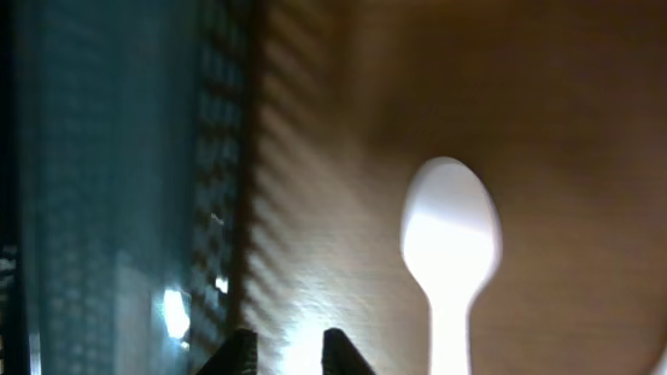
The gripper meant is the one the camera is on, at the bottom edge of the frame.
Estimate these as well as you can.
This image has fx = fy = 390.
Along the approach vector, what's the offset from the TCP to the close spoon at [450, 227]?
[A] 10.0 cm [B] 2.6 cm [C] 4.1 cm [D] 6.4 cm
D

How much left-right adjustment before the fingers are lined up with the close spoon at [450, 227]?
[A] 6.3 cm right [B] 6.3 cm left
A

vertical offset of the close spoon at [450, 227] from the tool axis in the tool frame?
0.4 cm up

